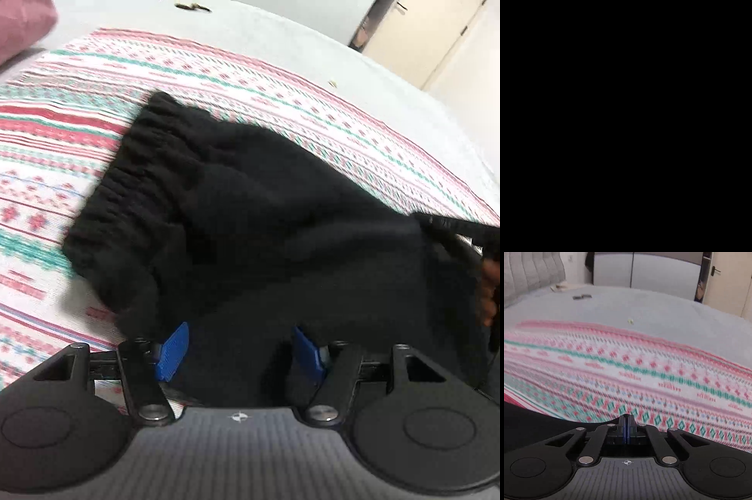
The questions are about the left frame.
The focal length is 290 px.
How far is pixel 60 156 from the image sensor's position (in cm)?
21.9

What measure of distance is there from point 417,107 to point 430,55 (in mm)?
1778

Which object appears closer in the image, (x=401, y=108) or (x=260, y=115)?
(x=260, y=115)

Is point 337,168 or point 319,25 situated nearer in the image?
point 337,168

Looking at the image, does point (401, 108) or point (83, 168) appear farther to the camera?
point (401, 108)

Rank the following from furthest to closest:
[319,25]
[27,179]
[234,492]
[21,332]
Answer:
[319,25], [27,179], [21,332], [234,492]

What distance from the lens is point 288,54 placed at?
59.7cm

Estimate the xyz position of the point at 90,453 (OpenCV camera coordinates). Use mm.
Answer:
(-32, 41, 40)

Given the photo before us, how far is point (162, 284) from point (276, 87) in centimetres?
42.3

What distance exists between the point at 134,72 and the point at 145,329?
0.375 metres

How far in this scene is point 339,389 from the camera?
69 millimetres

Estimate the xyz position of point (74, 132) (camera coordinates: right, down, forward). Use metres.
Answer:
(-0.183, -0.127, 0.239)

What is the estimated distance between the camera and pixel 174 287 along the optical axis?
0.153m

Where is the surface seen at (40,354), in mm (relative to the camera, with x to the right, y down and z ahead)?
(-135, 66, 137)

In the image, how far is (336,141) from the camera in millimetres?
393

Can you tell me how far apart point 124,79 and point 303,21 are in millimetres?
1781

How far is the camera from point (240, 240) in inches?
6.69

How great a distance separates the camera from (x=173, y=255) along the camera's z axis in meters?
0.160

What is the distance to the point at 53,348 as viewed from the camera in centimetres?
14.3

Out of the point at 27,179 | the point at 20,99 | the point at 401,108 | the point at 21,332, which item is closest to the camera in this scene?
the point at 21,332

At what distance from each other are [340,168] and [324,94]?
0.263m

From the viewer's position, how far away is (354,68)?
79.8 centimetres

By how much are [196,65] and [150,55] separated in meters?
0.086
